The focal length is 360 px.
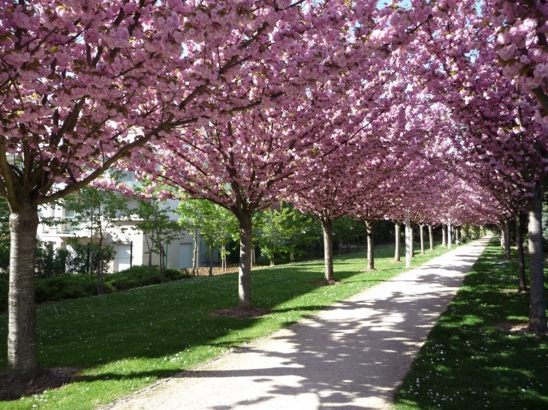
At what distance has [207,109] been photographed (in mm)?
5000

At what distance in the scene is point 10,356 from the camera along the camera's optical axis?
4988 mm

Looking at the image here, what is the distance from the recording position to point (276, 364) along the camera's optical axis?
18.6 feet

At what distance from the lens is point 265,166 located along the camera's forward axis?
28.4ft

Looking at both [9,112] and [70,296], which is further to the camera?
[70,296]

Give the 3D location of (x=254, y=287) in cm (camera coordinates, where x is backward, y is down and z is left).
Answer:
(-1374, 316, 76)

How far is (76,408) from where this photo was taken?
4.27m

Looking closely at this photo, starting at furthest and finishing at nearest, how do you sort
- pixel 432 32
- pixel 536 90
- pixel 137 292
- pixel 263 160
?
pixel 137 292, pixel 263 160, pixel 432 32, pixel 536 90

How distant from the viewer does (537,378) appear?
4.88 meters

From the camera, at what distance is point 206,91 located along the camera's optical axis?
4.93m

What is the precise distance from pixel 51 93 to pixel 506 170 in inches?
327

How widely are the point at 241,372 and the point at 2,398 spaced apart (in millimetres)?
3083

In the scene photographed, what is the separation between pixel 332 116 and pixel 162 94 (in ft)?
15.2

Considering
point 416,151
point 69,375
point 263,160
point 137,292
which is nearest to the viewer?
point 69,375

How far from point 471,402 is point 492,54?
6.04m

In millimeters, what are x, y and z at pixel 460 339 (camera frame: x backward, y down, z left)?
(-6629, 2483, -3447)

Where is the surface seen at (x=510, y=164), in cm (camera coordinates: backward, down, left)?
(-777, -88, -513)

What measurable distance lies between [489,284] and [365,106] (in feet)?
30.7

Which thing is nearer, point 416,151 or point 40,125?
point 40,125

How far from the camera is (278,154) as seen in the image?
8.62 metres

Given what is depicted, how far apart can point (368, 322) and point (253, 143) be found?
4.89 meters

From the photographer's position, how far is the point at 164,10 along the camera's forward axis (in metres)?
3.84

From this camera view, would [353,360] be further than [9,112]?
Yes
